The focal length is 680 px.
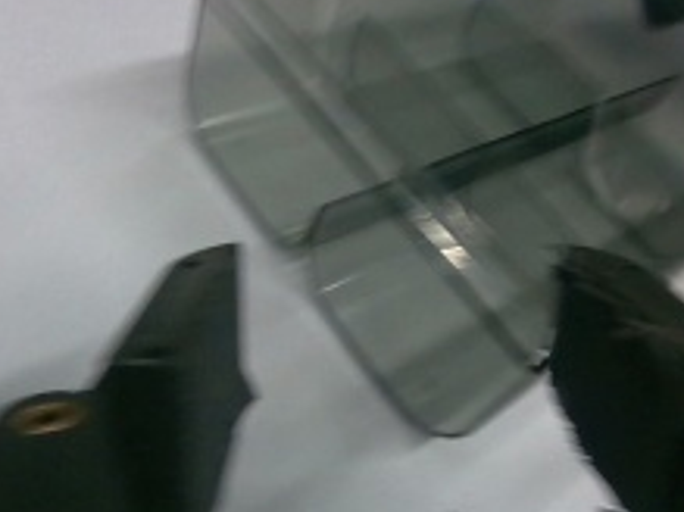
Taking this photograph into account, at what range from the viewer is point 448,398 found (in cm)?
17.2

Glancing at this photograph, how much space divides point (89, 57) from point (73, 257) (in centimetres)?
7.4

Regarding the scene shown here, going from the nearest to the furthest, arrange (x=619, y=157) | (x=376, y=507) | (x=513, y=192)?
(x=376, y=507) → (x=513, y=192) → (x=619, y=157)

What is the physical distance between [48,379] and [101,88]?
0.093m

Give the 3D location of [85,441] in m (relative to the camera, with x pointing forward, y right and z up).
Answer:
(0.064, -0.025, -0.018)

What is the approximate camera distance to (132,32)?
216mm

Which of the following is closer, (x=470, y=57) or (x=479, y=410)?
(x=479, y=410)

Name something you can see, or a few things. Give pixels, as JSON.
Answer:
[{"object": "box", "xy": [488, 135]}]

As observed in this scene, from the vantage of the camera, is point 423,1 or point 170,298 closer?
point 170,298

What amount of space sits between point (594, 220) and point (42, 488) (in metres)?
0.212

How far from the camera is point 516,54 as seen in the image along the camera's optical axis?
28.3 centimetres

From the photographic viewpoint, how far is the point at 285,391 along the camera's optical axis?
15.8cm

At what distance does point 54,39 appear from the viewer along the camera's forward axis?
0.204 metres

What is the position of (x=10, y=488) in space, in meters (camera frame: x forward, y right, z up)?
(0.059, -0.029, -0.021)

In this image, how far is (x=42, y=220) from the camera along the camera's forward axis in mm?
164

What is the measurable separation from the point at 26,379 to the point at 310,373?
0.063 meters

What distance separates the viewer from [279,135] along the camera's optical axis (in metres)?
0.209

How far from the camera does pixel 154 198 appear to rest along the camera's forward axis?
18.0cm
